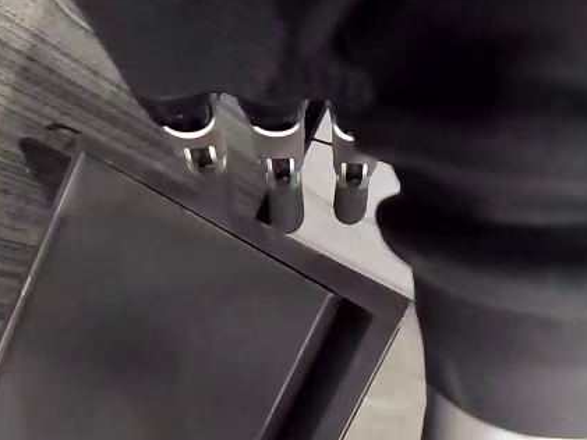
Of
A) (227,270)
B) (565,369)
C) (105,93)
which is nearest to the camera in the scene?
(565,369)

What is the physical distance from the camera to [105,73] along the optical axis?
2.084ft

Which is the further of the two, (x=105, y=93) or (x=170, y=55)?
(x=105, y=93)

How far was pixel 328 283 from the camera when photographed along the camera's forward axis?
0.698 ft

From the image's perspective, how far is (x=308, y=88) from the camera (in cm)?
7.6

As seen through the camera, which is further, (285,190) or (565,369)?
(285,190)

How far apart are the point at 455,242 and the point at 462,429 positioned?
32 mm

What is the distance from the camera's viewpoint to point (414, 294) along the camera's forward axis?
69 mm

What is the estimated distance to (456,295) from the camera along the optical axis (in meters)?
0.059

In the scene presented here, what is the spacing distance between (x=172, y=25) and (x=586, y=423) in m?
0.091

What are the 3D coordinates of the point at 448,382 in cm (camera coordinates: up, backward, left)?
(-2.7, -6.4, -2.5)

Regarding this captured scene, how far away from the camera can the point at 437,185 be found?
5.9cm

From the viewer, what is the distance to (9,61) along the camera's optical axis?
56.6 centimetres

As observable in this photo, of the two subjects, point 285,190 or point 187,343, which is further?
point 187,343

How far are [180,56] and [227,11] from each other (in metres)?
0.016

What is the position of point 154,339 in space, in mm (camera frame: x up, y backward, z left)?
(-81, -286, 93)

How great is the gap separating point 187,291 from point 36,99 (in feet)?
1.464

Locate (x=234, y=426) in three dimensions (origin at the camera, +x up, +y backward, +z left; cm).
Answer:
(-11.4, -22.3, 3.3)

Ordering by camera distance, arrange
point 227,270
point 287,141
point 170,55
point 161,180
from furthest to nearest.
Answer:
point 161,180
point 227,270
point 287,141
point 170,55

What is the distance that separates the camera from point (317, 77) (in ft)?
0.237

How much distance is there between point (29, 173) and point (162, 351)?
0.444 metres

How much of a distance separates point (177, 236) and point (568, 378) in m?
0.274

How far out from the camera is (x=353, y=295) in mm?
202
